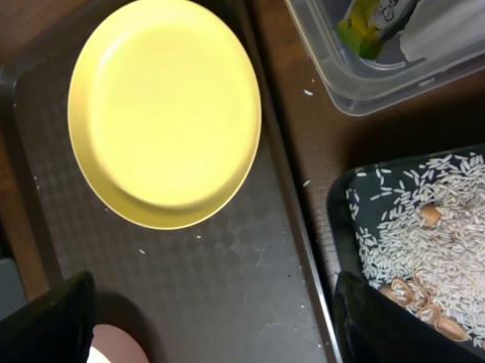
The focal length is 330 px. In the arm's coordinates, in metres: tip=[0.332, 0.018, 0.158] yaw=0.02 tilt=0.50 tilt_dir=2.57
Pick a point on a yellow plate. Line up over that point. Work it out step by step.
Yellow plate: at (166, 107)
Spot straight below the gripper: (304, 196)
Gap right in the image ~ -0.117 m
Gap up in the image ~ 0.067 m
Image right, in the arm's axes = (cos(yaw), sin(yaw)) = (cos(0.02), sin(0.02)) = (1.000, 0.020)
Image up, in the arm's axes = (-sin(yaw), cos(yaw)) = (-0.020, 1.000)
Move = gap right * image right + gap up * image up = -0.117 * (1.000, 0.020) + 0.067 * (-0.020, 1.000) = (-0.118, 0.065) m
New position = tip + move = (0.332, 0.018) + (-0.118, 0.065) = (0.214, 0.083) m
Length of the move = sqrt((-0.118)**2 + 0.065**2) = 0.135 m
Already lined up (within 0.02 m)? 0.135 >= 0.02, so no
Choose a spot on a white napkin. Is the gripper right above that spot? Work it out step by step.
White napkin: at (451, 23)
Spot straight below the gripper: (304, 196)
Gap right in the image ~ 0.073 m
Gap up in the image ~ 0.103 m
Image right, in the arm's axes = (cos(yaw), sin(yaw)) = (cos(0.02), sin(0.02)) = (1.000, 0.020)
Image up, in the arm's axes = (-sin(yaw), cos(yaw)) = (-0.020, 1.000)
Move = gap right * image right + gap up * image up = 0.073 * (1.000, 0.020) + 0.103 * (-0.020, 1.000) = (0.071, 0.104) m
New position = tip + move = (0.332, 0.018) + (0.071, 0.104) = (0.403, 0.122) m
Length of the move = sqrt(0.071**2 + 0.104**2) = 0.126 m
Lined up (within 0.02 m)? 0.126 >= 0.02, so no
